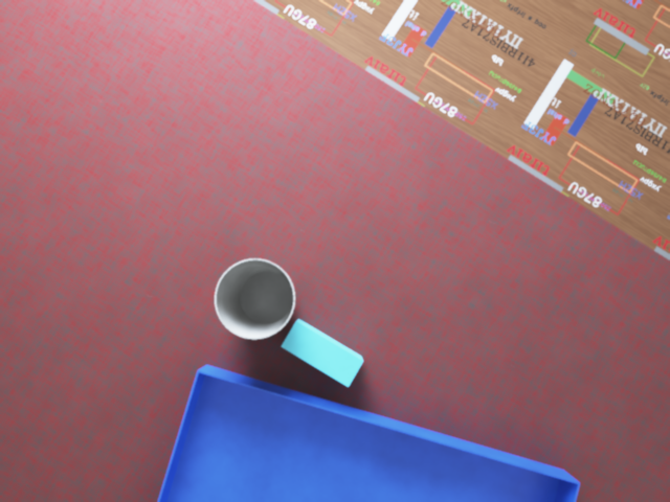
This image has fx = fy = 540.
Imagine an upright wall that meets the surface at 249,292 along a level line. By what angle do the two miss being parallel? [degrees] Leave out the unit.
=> 90
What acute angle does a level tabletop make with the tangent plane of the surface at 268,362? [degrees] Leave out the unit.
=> 0
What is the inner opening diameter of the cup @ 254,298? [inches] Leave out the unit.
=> 2.6
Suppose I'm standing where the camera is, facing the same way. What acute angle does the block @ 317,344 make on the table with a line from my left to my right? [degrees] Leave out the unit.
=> 31
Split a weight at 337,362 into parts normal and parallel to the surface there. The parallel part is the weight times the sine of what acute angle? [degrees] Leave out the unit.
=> 0
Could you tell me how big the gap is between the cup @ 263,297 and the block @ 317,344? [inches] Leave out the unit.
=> 0.3
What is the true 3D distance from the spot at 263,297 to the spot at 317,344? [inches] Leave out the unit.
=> 3.1
